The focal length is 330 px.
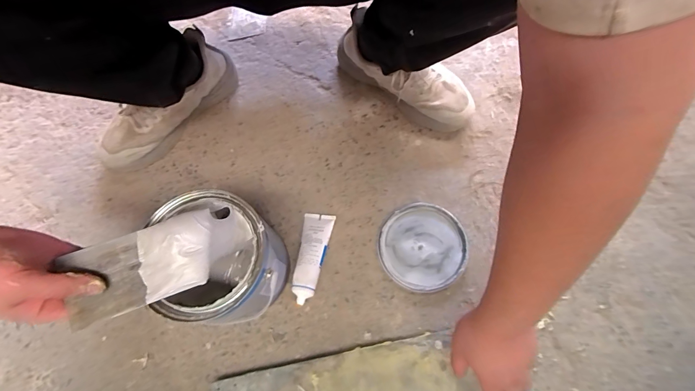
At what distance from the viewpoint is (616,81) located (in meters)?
0.18

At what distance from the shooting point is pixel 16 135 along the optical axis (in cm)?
61.8

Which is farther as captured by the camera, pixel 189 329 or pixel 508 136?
pixel 508 136

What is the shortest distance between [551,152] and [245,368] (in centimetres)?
49.0

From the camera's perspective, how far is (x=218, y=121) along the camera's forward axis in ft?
2.04

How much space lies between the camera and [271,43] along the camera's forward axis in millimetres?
681

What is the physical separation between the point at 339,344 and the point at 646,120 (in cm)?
44.9

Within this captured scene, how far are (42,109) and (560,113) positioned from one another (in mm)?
862

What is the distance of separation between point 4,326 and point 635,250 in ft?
3.41

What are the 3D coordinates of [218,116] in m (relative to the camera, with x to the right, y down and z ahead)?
(-0.248, -0.151, 0.625)

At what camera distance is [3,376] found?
0.49 m

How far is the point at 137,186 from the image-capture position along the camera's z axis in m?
0.59

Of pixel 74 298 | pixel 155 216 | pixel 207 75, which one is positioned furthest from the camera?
pixel 207 75

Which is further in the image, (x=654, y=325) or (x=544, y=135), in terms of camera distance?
(x=654, y=325)

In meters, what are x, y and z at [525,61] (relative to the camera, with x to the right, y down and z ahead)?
(0.116, -0.087, 0.213)

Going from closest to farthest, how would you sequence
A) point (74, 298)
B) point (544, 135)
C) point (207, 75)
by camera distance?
1. point (544, 135)
2. point (74, 298)
3. point (207, 75)

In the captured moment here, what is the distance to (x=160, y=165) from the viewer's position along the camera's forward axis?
0.60 m

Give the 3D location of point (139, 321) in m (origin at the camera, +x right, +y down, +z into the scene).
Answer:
(-0.330, 0.199, 0.517)

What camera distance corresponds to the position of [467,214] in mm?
563

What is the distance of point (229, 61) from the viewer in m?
0.61

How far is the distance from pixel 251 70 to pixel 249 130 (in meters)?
0.14

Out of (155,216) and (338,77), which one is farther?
(338,77)

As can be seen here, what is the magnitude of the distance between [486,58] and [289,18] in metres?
0.42
